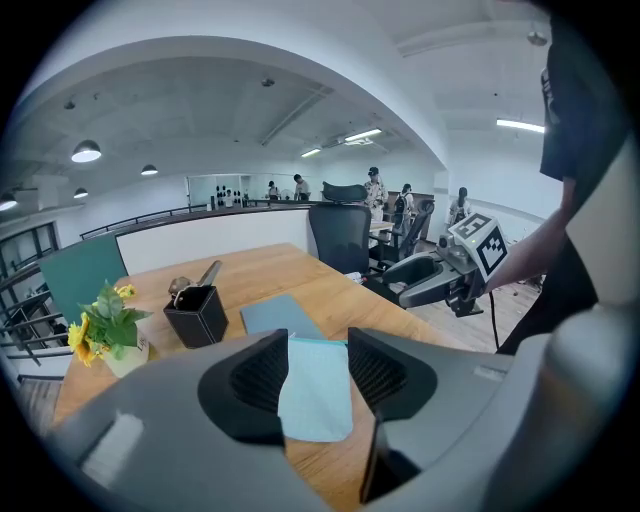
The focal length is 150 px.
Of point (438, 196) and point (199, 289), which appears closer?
point (199, 289)

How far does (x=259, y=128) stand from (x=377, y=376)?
19.777ft

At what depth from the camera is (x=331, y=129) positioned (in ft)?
12.915

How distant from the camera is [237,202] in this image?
548.0 centimetres

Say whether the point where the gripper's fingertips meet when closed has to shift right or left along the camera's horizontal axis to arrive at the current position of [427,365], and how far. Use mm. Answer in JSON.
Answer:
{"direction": "right", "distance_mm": 35}

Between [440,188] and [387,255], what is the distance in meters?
3.183

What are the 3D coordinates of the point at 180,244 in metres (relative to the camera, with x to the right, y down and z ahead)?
(-0.696, -0.052, 0.594)

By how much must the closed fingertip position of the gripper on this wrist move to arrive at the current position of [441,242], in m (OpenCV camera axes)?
(0.201, -0.075, 0.109)

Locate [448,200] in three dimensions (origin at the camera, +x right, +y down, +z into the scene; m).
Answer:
(3.243, -1.378, 3.020)

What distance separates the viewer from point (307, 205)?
0.997m

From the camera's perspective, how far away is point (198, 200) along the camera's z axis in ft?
15.573

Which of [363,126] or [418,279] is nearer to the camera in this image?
[418,279]

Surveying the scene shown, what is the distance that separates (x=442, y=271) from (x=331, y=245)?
34.91 inches

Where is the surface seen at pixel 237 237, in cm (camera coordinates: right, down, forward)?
(-45.2, -9.5, 76.5)

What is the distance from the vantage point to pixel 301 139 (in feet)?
15.910

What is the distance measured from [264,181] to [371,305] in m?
6.572

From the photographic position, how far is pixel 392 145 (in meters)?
3.773

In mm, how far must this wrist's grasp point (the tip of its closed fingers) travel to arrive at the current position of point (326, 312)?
317

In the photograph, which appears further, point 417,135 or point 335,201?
point 417,135

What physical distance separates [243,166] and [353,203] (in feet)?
19.303

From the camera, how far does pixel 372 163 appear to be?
14.242 ft

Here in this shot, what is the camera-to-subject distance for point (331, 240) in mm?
1064

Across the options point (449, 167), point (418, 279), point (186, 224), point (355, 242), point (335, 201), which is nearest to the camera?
point (418, 279)

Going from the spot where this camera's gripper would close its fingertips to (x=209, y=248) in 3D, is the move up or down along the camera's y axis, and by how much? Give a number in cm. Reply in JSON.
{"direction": "up", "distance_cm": 8.7}

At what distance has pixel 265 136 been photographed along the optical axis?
451.0 cm

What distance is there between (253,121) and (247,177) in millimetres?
2314

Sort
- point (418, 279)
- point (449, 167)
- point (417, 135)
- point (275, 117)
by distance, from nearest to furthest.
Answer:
point (418, 279) → point (417, 135) → point (449, 167) → point (275, 117)
